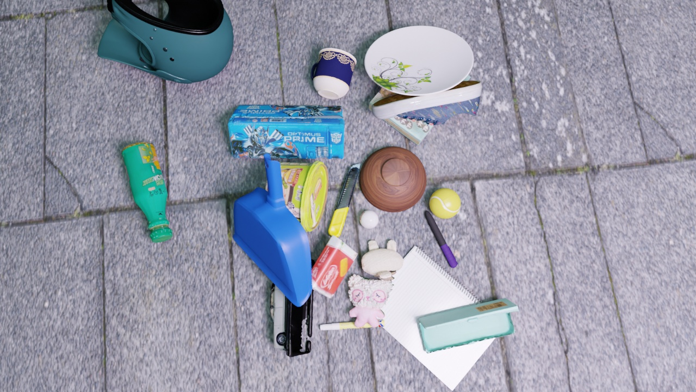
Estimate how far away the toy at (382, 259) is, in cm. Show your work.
Edge pixels: (360, 259), (403, 259)
True size ≈ 8.8 cm
Apparent size = 403 - 360 = 43 px
Focal length ≈ 500 px
Distance from the camera = focal length × true size / apparent size = 500 × 8.8 / 43 = 102.3 cm
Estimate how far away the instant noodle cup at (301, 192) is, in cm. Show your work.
Edge pixels: (306, 163), (306, 231)
True size ≈ 14.0 cm
Apparent size = 231 - 163 = 68 px
Distance from the camera = focal length × true size / apparent size = 500 × 14.0 / 68 = 102.9 cm
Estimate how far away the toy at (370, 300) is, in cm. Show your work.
Edge pixels: (357, 274), (357, 327)
True size ≈ 10.7 cm
Apparent size = 327 - 274 = 53 px
Distance from the camera = focal length × true size / apparent size = 500 × 10.7 / 53 = 100.9 cm
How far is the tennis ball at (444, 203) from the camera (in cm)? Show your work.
Edge pixels: (428, 203), (461, 203)
True size ≈ 6.8 cm
Apparent size = 461 - 428 = 33 px
Distance from the camera = focal length × true size / apparent size = 500 × 6.8 / 33 = 103.0 cm
